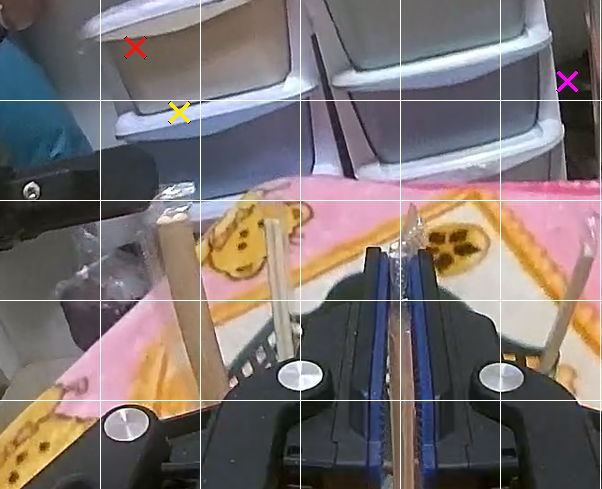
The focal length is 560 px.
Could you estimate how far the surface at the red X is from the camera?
Roughly 78.8cm.

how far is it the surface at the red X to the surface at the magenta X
approx 79.9cm

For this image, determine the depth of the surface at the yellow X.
It's roughly 83.3cm from the lens.

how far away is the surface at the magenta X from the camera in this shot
Close to 95.8cm.

